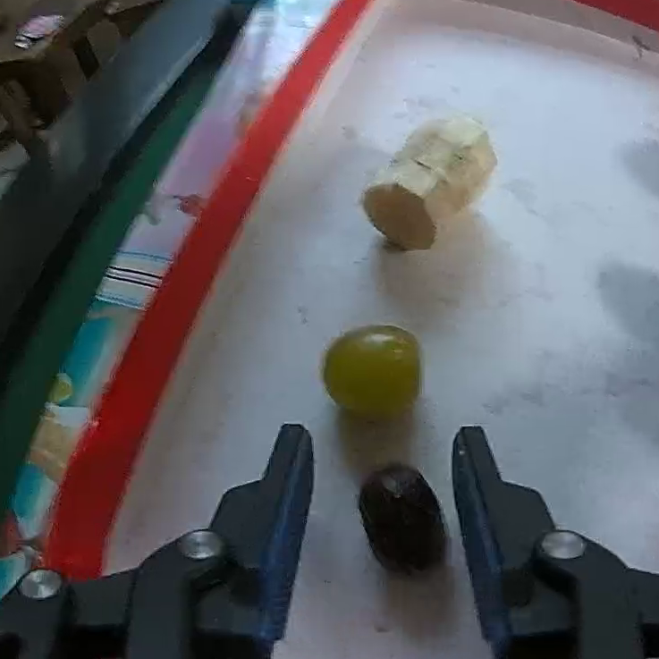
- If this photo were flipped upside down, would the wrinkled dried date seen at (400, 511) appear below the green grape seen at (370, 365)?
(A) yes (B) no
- B
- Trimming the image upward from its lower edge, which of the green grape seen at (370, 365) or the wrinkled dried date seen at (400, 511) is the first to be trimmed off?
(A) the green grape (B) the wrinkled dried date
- B
